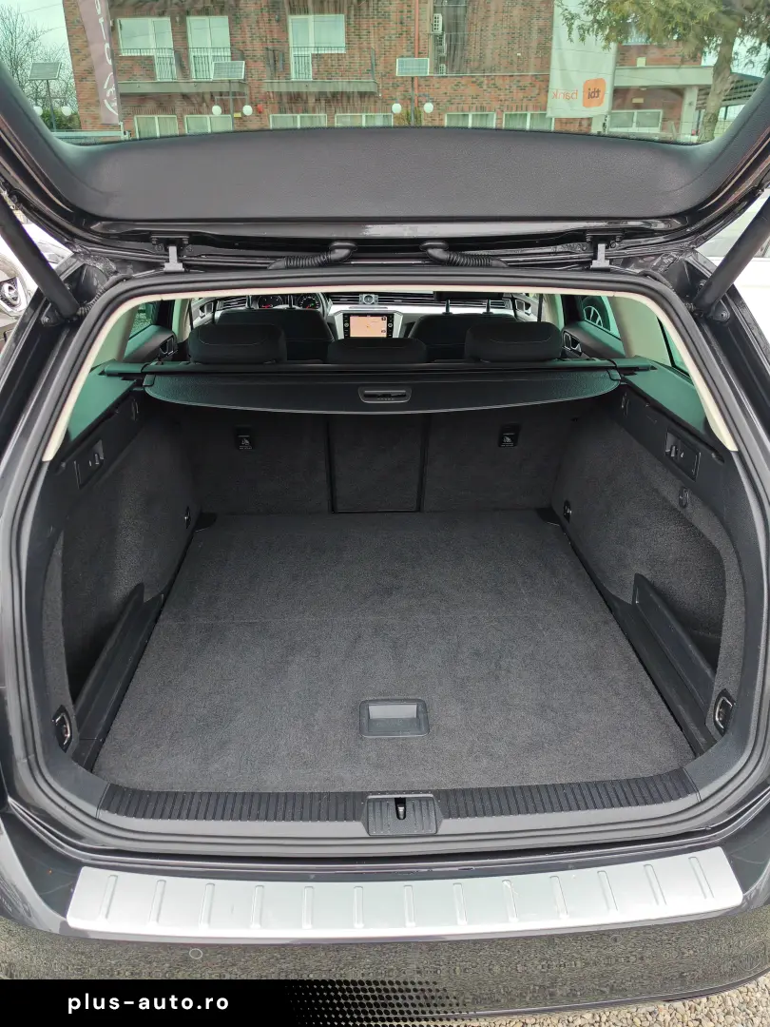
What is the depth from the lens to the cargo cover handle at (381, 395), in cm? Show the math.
Opposite edges: (358, 395), (410, 396)
Physical size parallel to the image plane ~ 12.0 cm
Size in the image = sqrt((410 - 358)**2 + (396 - 395)**2) = 52 px
Focal length ~ 770 px
Depth = focal length * physical size / size in the image = 770 * 12.0 / 52 = 177.7 cm
